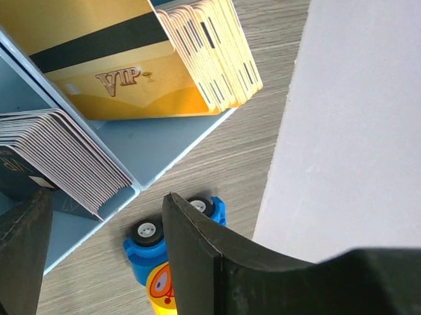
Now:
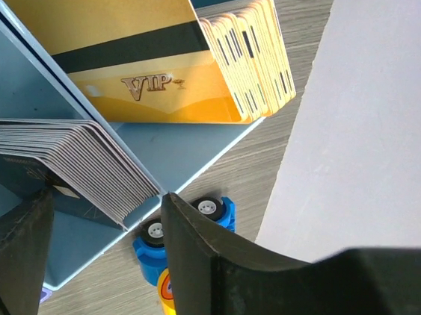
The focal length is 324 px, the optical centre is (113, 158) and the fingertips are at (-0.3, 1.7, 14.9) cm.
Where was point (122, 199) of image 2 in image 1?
[95, 189]
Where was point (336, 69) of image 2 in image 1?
[319, 68]
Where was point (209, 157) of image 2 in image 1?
[181, 148]
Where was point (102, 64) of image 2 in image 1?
[77, 61]
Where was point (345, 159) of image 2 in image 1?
[335, 157]
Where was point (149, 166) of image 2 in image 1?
[124, 158]
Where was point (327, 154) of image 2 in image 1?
[318, 154]
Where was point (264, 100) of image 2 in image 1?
[230, 90]
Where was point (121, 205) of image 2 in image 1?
[95, 195]
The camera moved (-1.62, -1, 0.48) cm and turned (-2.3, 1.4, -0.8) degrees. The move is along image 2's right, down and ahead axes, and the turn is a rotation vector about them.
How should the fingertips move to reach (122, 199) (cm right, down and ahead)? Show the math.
Match in image 1: (95, 189)
Lens distortion: small
With the camera's turn undone = (95, 189) rotated by (2.3, -1.4, 0.8) degrees = (87, 176)
Shift in x = 87 - 122 = -35 px
Pixels from centre = 87 - 113 = -26 px
Depth = (focal length · move right - pixels from centre · move ahead) / shift = (324 · (-1.62) - (-26) · 0.48) / (-35) = (-524.88 - (-12.48)) / (-35) = -512.4 / (-35) = 14.6 cm
Right of the camera = (x - centre x) · depth / focal length = (122 - 113) · 14.6 / 324 = 0.4 cm
Down from the camera = (y - centre y) · depth / focal length = (199 - 158) · 14.6 / 324 = 1.8 cm
Offset = (right, down, depth) - fingertips = (0.4, 1.8, 14.6) - (-0.3, 1.7, 14.9) = (0.7, 0.1, -0.3) cm
Would the fingertips close on that exact spot? yes
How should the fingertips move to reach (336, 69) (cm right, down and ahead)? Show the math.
Match in image 1: (319, 68)
Lens distortion: small
With the camera's turn undone = (319, 68) rotated by (2.3, -1.4, 0.8) degrees = (312, 58)
Shift in x = 312 - 336 = -24 px
Pixels from centre = 312 - 113 = 199 px
Depth = (focal length · move right - pixels from centre · move ahead) / shift = (324 · (-1.62) - 199 · 0.48) / (-24) = (-524.88 - 95.52) / (-24) = -620.4 / (-24) = 25.8 cm
Right of the camera ≈ 18.0 cm
Down from the camera ≈ -7.2 cm
Offset = (right, down, depth) - fingertips = (18.0, -7.2, 25.8) - (-0.3, 1.7, 14.9) = (18.3, -8.9, 10.9) cm
Would the fingertips close on that exact spot? no
